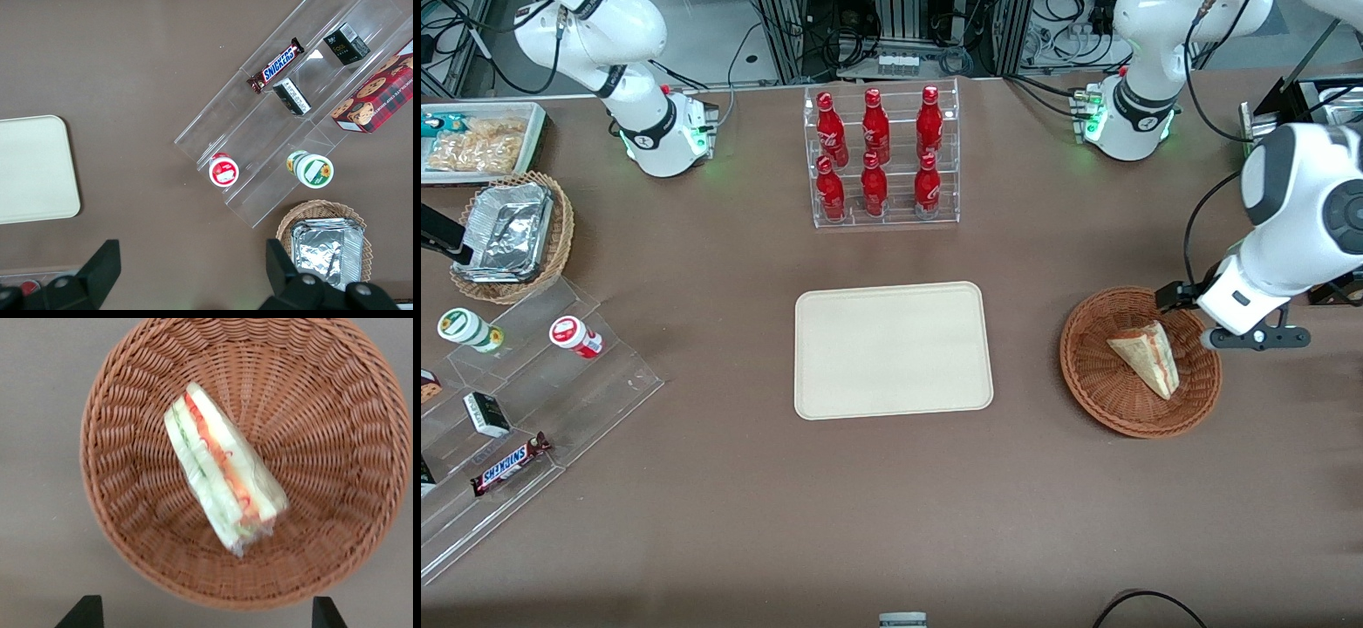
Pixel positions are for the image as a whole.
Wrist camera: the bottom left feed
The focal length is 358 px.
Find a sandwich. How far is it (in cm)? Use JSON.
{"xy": [221, 473], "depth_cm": 27.5}
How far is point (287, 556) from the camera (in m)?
0.380
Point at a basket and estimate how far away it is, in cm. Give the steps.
Pixel: (345, 400)
Edges: (80, 447), (410, 447)
Size in pixels = 410 - 80 = 330 px
Real size ≈ 28.9 cm
Depth = focal length · real size / size in pixels = 358 · 28.9 / 330 = 31.4 cm
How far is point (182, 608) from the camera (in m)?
0.423
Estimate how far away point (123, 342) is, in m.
0.292
